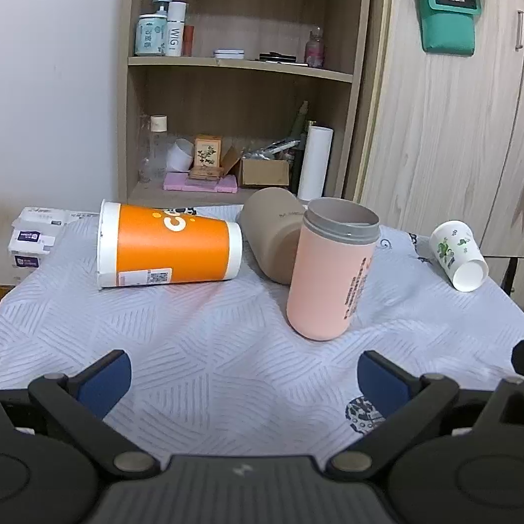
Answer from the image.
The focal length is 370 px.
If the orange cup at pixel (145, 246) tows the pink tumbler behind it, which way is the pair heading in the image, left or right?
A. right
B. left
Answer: B
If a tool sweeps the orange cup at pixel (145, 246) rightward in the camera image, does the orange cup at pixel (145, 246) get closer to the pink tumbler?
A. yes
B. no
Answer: A
